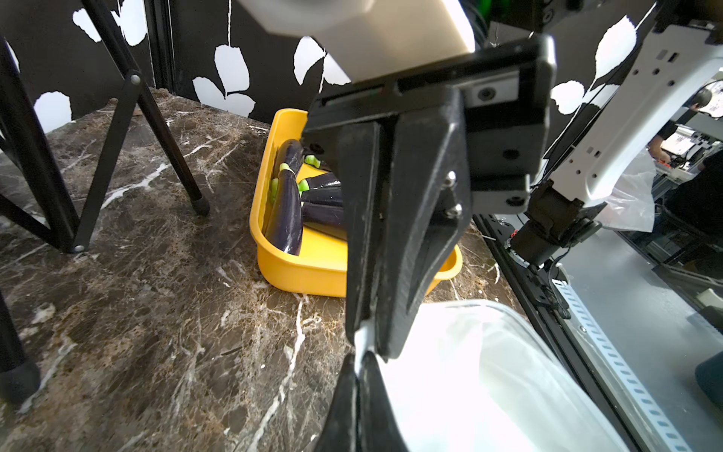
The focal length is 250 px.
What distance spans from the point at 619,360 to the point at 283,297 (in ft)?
1.61

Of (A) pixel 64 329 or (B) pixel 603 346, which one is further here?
(B) pixel 603 346

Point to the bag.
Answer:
(469, 372)

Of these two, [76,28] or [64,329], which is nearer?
[64,329]

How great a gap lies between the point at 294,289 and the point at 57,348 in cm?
18.1

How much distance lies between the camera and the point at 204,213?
0.33 m

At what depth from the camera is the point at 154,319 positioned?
0.739 feet

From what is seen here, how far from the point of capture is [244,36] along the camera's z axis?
21.35 inches

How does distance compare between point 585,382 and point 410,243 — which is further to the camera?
point 585,382

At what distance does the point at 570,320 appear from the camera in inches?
15.85

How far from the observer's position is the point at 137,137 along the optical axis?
0.40m

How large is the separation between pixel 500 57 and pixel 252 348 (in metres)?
0.26

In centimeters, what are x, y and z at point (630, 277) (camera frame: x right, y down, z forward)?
(64.1, 12.6, 58.6)

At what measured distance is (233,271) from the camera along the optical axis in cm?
28.4

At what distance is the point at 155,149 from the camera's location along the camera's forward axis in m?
0.39

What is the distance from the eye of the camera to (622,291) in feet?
1.72

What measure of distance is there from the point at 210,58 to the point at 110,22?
467 millimetres

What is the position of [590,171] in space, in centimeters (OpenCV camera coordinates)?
(31.4, -5.9, 33.6)
